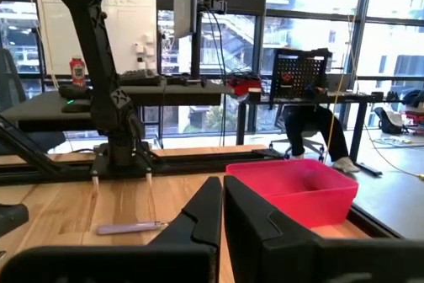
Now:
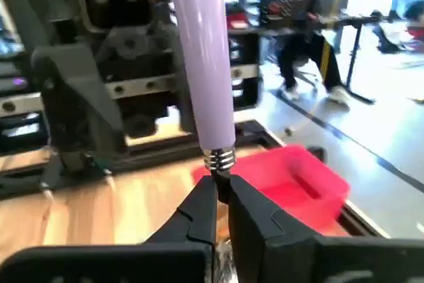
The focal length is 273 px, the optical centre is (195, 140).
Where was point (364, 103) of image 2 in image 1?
[370, 176]
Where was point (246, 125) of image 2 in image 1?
[266, 151]
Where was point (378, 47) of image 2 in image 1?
[381, 127]
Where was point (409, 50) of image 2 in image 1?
[410, 132]
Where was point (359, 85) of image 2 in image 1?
[364, 158]
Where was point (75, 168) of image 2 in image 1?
[121, 163]
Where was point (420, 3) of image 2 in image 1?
[417, 91]
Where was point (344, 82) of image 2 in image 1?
[349, 153]
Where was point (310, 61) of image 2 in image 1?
[318, 133]
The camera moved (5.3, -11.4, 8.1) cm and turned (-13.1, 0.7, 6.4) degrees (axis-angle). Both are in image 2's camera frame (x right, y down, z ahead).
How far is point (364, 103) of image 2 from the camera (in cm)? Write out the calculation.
In image 1: (370, 176)
Lens distortion: small
With the camera's turn undone = (370, 176) rotated by (13.1, -0.7, -6.4) degrees = (365, 94)
Disparity in y = 94 − 103 = -9 px, too small to triangulate
Estimated depth ≈ 267.9 cm
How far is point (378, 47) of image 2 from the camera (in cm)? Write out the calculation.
In image 1: (381, 127)
Lens distortion: small
With the camera's turn undone = (381, 127) rotated by (13.1, -0.7, -6.4) degrees = (378, 41)
Disparity in y = 41 − 47 = -6 px, too small to triangulate
Estimated depth ≈ 364.1 cm
